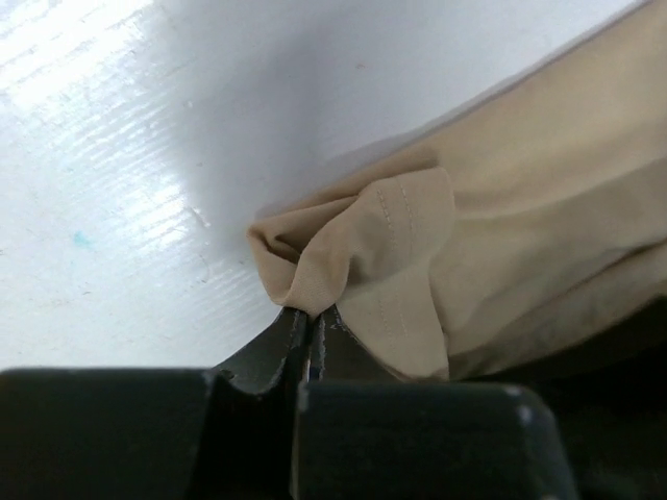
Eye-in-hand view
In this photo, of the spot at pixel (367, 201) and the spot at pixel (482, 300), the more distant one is the spot at pixel (482, 300).
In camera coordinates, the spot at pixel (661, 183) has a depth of 6.5 inches.
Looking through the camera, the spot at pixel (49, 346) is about 6.1 inches away.
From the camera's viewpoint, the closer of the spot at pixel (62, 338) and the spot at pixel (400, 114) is the spot at pixel (400, 114).
